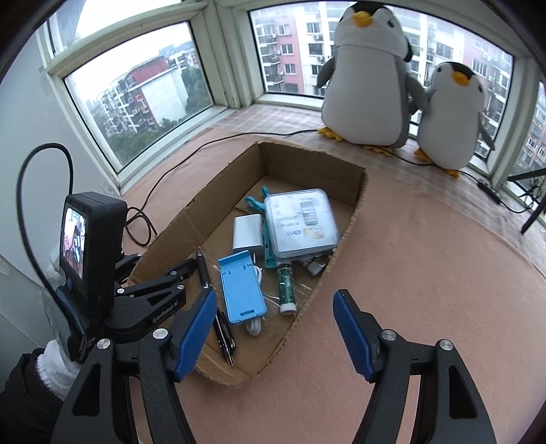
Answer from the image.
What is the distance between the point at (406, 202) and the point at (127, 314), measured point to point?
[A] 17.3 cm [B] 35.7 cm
[B] 35.7 cm
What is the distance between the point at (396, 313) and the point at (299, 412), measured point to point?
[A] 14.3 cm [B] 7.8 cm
[A] 14.3 cm
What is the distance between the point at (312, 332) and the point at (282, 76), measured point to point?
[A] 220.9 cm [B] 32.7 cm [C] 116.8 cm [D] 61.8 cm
[D] 61.8 cm
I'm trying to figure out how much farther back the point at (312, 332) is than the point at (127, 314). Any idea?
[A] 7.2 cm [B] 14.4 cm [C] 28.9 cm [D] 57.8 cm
[A] 7.2 cm
